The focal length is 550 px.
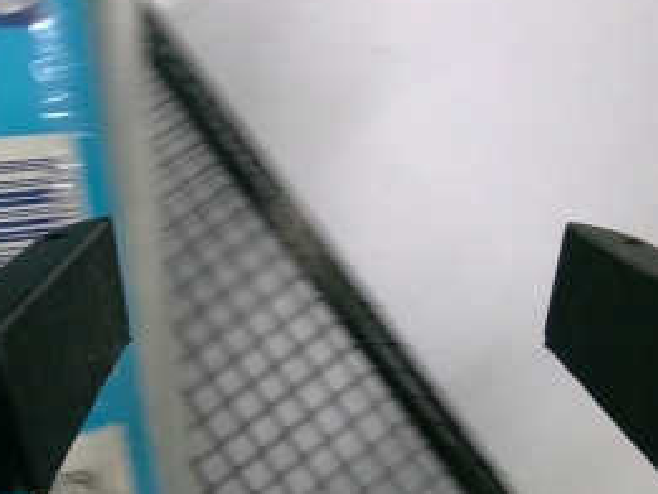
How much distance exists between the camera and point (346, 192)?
0.812ft

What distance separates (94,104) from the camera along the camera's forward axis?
0.398 feet

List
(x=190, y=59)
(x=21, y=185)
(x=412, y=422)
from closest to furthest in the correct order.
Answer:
(x=21, y=185)
(x=412, y=422)
(x=190, y=59)

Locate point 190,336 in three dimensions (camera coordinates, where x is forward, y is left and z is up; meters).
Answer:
(0.236, 0.061, -0.039)

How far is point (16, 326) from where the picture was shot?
66 mm

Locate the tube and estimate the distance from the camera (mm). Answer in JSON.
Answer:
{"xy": [3, 114], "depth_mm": 116}

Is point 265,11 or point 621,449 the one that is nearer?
point 621,449

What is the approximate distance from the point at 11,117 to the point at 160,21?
16.1cm

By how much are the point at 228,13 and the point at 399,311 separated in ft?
0.53

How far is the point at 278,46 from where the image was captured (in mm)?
260

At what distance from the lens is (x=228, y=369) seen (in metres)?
0.23

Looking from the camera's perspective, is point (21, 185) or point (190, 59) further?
point (190, 59)

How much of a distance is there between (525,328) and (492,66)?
4.77 inches

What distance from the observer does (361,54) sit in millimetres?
260

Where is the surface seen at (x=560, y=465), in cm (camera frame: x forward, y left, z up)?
(22.9, -9.6, -9.1)

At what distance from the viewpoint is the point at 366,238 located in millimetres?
244

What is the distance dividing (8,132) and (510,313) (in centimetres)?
20.1

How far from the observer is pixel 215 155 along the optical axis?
249 millimetres
